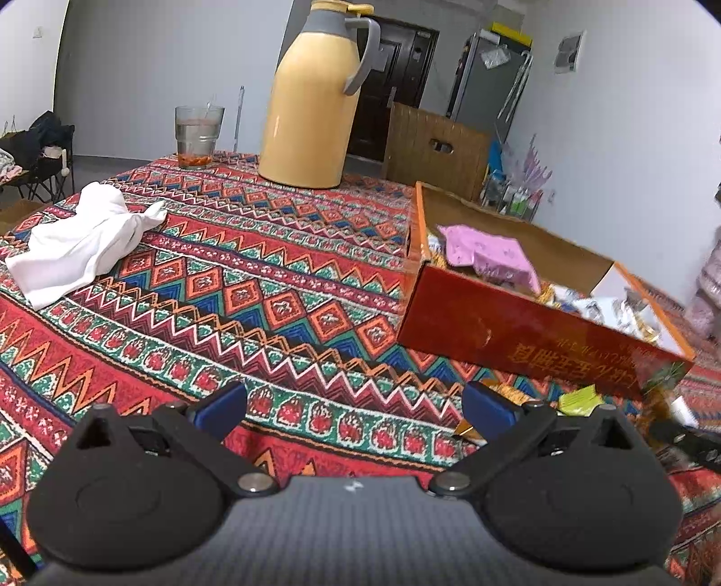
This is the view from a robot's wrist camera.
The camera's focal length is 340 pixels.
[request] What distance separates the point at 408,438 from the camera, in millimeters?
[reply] 178
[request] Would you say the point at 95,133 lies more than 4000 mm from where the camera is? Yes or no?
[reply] No
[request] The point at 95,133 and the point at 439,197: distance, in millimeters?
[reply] 3701
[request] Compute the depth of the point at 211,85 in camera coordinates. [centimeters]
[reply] 213.4
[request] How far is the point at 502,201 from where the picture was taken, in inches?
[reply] 73.8
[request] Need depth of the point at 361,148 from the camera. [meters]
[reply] 4.345
